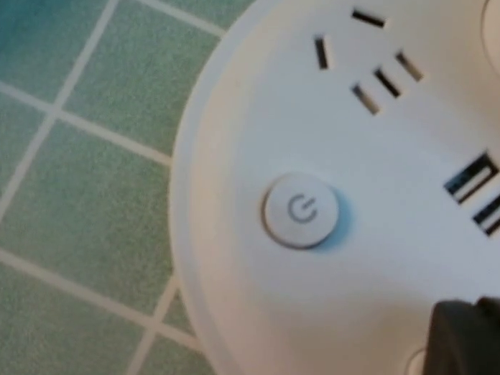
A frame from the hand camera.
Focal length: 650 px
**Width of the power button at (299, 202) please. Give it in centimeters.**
1.5 centimeters.

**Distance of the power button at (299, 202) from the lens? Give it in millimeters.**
130 millimeters.

